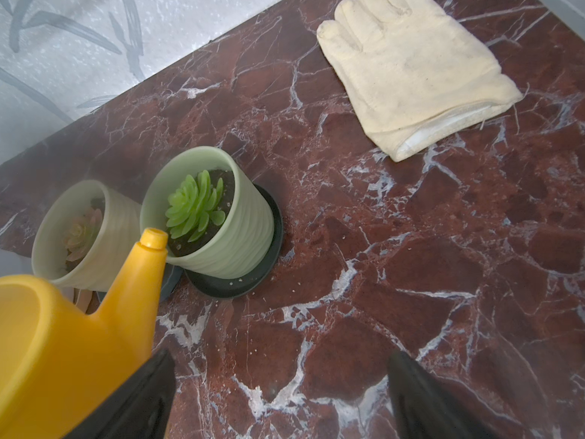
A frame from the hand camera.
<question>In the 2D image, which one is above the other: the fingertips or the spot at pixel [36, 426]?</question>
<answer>The fingertips.</answer>
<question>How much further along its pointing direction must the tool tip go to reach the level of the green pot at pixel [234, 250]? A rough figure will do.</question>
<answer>Roughly 0.12 m.</answer>
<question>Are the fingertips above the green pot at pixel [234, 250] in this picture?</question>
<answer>No.</answer>
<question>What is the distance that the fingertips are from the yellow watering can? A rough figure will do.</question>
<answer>Roughly 0.10 m.</answer>
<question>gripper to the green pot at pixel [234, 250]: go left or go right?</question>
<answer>Left.</answer>
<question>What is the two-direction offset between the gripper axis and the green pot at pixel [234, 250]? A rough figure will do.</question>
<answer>Left 0.04 m, down 0.04 m.</answer>
